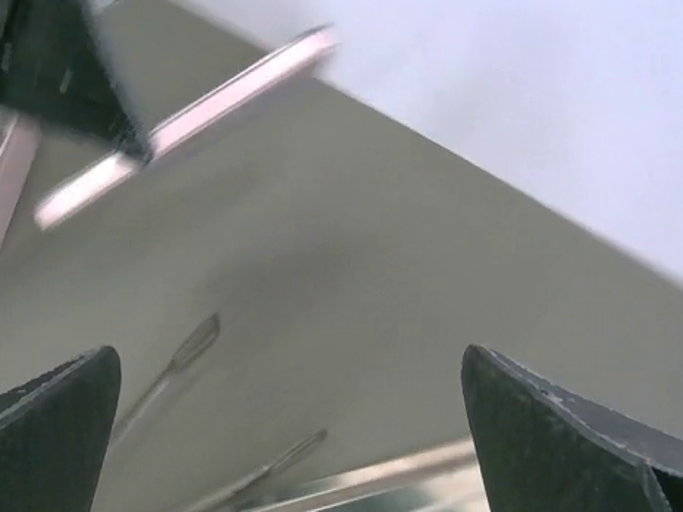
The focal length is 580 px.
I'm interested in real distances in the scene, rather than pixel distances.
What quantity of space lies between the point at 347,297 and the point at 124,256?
220 millimetres

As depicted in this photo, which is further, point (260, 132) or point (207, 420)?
point (260, 132)

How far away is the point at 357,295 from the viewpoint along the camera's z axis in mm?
558

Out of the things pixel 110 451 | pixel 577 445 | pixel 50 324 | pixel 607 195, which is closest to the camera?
pixel 577 445

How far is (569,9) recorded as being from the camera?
52.9cm

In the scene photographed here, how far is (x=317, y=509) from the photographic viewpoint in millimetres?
433

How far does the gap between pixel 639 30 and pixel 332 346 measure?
375 mm

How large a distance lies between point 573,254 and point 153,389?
0.449 meters

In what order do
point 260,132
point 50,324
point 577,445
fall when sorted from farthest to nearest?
1. point 260,132
2. point 50,324
3. point 577,445

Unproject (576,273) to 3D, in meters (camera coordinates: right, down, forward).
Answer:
(0.244, 0.019, 0.614)

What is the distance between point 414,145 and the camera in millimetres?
697

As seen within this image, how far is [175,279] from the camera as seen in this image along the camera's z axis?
1.768 ft

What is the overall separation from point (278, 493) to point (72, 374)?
0.353m

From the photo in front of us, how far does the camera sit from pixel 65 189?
0.920 ft

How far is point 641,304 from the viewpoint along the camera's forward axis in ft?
1.970

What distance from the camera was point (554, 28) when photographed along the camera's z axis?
54.6 cm

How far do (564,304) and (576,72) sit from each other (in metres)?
0.222

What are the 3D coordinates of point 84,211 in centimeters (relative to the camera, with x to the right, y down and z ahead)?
(-26.2, -4.5, 57.0)

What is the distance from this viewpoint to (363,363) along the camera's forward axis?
51.6 centimetres

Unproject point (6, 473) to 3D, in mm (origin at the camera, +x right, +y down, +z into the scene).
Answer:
(-54, 35, 87)

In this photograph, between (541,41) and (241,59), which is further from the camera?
(241,59)

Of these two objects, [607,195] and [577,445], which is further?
[607,195]
